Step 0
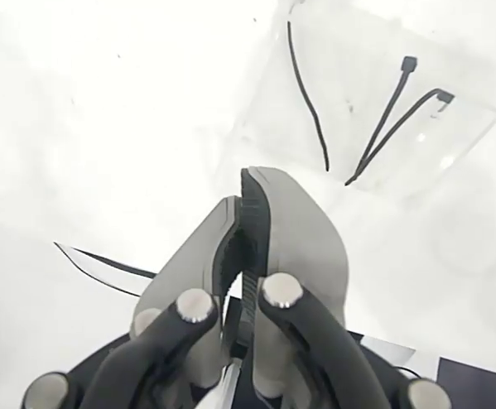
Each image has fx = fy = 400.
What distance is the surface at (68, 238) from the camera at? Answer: 0.332 metres
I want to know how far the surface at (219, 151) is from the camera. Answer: 0.239 metres
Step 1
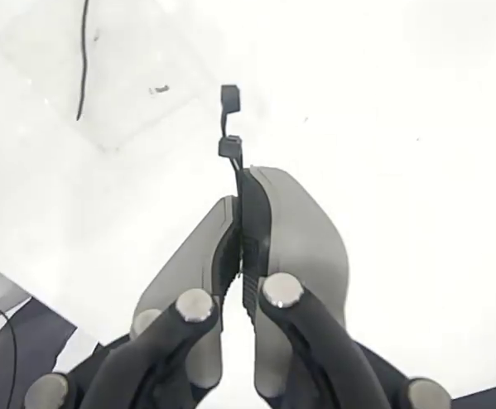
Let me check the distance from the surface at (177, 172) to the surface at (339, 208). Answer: 0.118 metres
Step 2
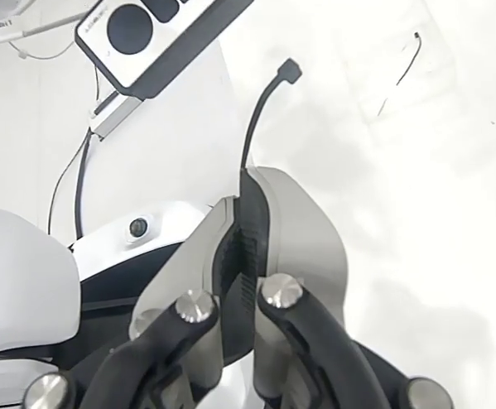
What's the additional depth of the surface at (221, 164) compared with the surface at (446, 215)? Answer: 1.033 metres
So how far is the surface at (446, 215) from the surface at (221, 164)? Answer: 1.073 metres
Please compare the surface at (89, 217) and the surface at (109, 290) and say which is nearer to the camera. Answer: the surface at (109, 290)
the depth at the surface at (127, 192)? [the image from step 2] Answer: 1.568 metres
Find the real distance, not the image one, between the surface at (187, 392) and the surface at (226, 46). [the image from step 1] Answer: 0.181 metres
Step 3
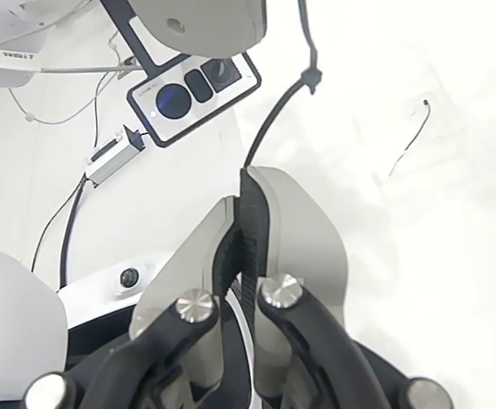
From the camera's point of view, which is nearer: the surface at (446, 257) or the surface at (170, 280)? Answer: the surface at (170, 280)
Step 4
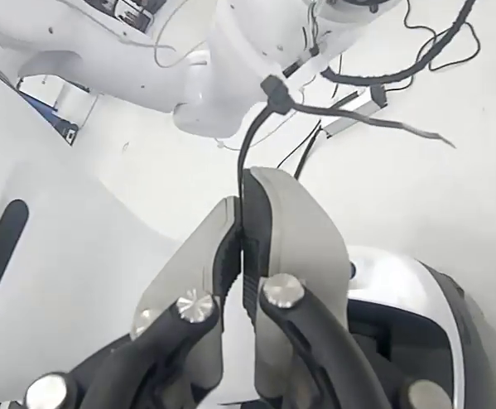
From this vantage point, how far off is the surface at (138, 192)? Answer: 2.976 metres
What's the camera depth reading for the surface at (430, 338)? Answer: 0.785 metres
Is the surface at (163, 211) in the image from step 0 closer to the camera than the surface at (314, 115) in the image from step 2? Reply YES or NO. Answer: YES
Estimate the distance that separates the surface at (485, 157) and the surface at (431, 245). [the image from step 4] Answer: 0.312 metres
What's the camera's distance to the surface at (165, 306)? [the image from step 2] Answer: 0.095 metres
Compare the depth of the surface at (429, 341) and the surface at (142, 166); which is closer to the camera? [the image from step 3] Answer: the surface at (429, 341)
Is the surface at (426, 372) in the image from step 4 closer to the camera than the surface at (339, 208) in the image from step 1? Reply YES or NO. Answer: NO
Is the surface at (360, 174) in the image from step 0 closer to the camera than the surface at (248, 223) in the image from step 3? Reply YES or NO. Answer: NO
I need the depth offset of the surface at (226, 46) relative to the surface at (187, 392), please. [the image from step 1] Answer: 0.129 metres
